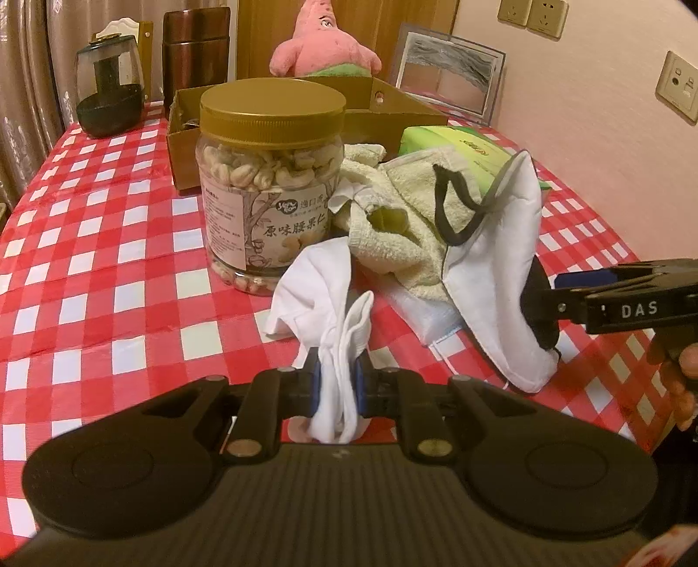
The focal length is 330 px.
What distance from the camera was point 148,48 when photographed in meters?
0.657

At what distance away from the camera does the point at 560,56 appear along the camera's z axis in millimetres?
377

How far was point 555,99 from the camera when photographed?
42.6cm

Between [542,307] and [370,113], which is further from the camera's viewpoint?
[370,113]

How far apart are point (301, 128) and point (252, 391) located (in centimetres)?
13.0

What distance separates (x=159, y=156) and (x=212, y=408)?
0.388 m

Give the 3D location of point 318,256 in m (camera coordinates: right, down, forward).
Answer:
(-0.012, -0.011, 0.192)

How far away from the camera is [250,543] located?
3.5cm

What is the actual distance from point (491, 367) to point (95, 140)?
1.956ft

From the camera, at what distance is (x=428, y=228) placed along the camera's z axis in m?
0.227

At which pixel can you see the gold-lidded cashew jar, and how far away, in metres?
(271,191), 0.175 metres

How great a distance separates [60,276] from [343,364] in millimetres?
262

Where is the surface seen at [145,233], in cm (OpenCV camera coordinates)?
(-17.8, -3.9, 26.0)

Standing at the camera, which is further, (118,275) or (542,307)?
(118,275)

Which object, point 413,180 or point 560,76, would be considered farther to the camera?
point 560,76

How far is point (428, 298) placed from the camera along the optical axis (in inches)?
8.97

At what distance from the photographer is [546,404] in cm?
18.9

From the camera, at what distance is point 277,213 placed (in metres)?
0.186

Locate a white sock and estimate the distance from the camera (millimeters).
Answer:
[319,283], 179 millimeters
